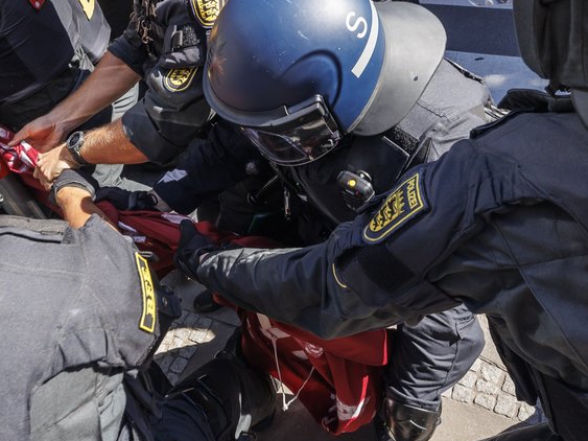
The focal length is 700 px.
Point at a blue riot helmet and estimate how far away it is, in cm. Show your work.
Position in the image: (316, 62)
Edge pixels: (209, 70), (442, 49)
Size in pixels = √((442 - 209)² + (70 - 49)²) = 234 px
Actual size ≈ 32.0 cm
Depth = focal length · actual size / size in pixels = 700 · 32.0 / 234 = 95.7 cm
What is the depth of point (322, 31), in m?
0.93
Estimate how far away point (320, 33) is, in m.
0.93
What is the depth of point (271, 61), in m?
0.94
